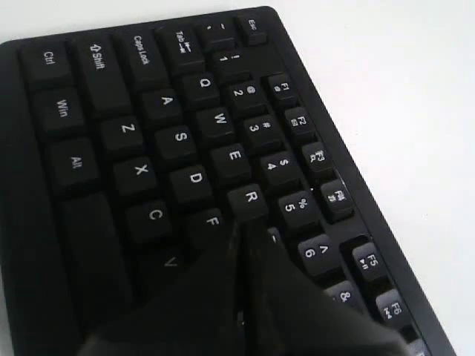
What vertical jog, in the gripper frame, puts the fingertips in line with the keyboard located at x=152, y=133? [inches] up 1.3 in
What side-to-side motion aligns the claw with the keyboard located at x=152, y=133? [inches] left 1.4 in
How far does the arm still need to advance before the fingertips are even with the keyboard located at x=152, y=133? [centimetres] 4.4 cm
